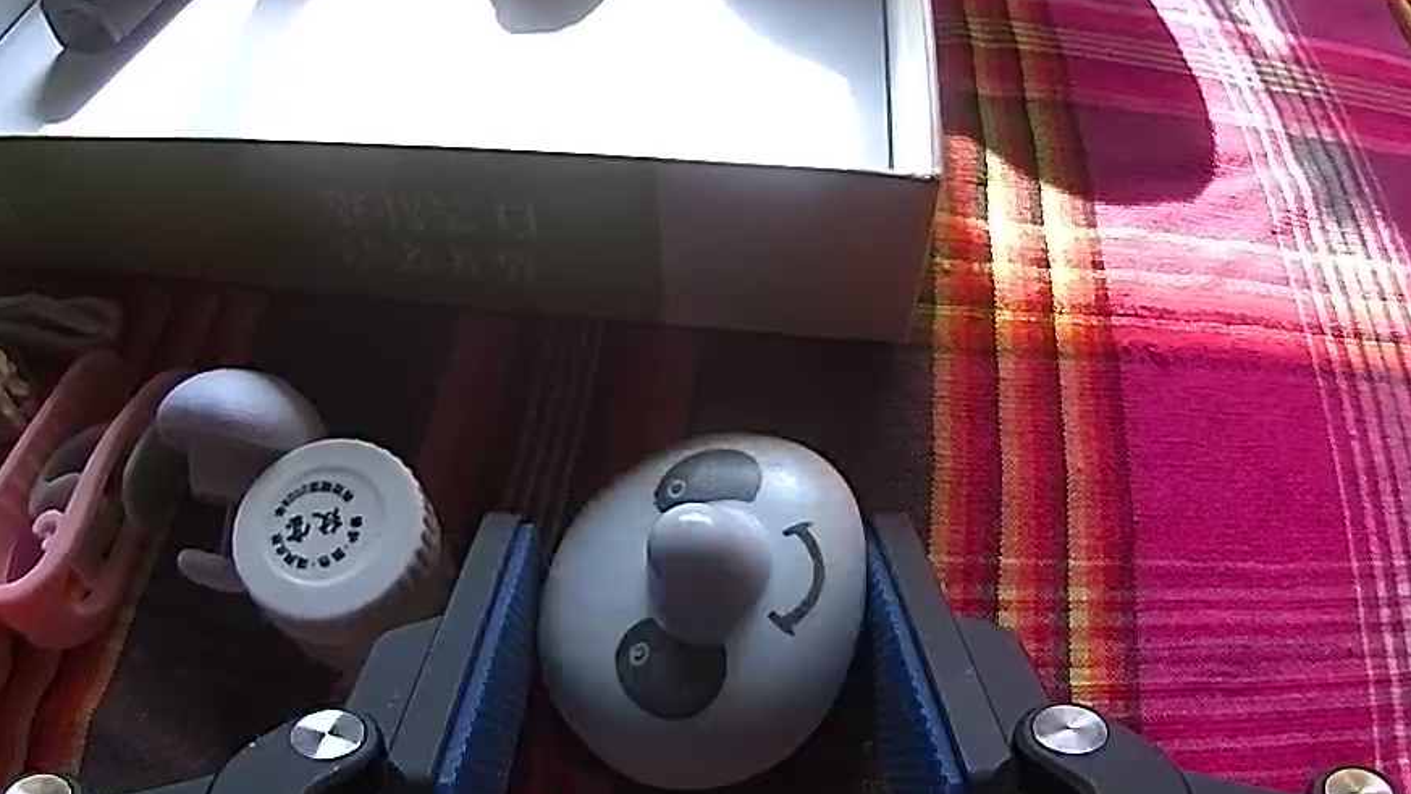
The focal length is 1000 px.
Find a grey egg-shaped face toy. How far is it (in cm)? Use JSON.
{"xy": [705, 591], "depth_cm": 10.0}
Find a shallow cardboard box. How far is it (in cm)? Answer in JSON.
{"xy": [678, 115], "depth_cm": 18.6}
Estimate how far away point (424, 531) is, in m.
0.12
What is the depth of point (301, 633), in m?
0.11
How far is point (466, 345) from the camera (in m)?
0.16
